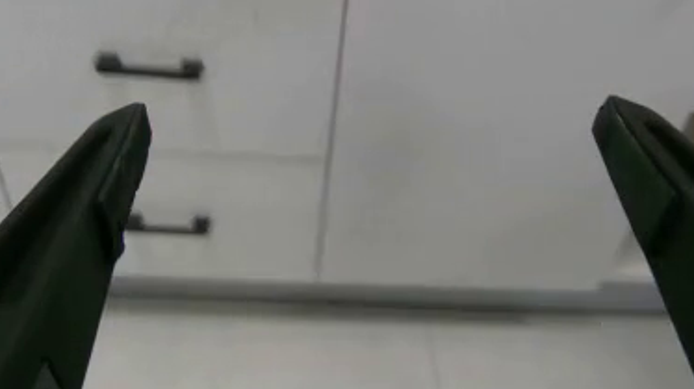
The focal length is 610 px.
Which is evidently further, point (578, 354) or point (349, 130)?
point (578, 354)

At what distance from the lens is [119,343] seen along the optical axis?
2.731ft

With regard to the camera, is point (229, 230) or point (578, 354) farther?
point (578, 354)

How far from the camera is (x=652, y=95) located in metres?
0.648

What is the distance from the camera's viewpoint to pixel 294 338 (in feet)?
2.861

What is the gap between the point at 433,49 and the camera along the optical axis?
603 mm

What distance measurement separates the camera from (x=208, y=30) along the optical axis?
0.575 metres

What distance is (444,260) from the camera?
805mm

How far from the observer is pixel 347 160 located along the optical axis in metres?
0.687

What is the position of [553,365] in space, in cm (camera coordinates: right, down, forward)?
(29.4, 24.4, 88.6)

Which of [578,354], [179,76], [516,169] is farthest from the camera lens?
[578,354]

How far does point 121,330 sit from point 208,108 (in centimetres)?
39.3

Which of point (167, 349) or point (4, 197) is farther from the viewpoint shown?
point (167, 349)

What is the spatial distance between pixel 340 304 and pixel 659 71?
0.532 m

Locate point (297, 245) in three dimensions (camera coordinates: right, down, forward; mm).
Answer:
(-65, 64, 772)

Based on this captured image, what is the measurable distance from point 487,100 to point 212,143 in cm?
30.1

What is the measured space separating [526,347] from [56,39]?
2.426 feet

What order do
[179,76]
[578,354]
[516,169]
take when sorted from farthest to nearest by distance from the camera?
[578,354] → [516,169] → [179,76]

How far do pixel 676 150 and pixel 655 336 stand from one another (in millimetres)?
950

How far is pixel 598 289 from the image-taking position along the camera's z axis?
87.7cm

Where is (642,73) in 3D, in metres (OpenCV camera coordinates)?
(0.309, -0.128, 0.634)

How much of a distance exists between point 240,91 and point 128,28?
124 millimetres

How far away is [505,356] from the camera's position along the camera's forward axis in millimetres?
891
